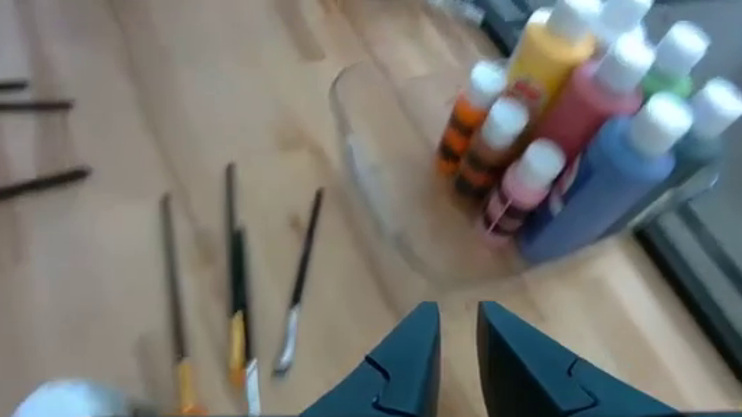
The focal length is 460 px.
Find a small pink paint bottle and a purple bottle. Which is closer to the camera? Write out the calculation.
Small pink paint bottle: at (518, 195), depth ≈ 32.0 cm
Purple bottle: at (626, 162), depth ≈ 26.4 cm
Compare the depths: 26.4 < 32.0
Answer: purple bottle
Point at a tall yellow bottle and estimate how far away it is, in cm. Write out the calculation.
Location: (555, 46)
Edge pixels: (526, 26), (574, 66)
Size in the image = √((574 − 526)² + (66 − 26)²) = 62 px
Physical size ≈ 4.2 cm
Distance = focal length × physical size / size in the image = 460 × 4.2 / 62 = 31.2 cm
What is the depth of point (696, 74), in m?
2.055
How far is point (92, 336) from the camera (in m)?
0.288
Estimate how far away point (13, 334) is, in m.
0.279
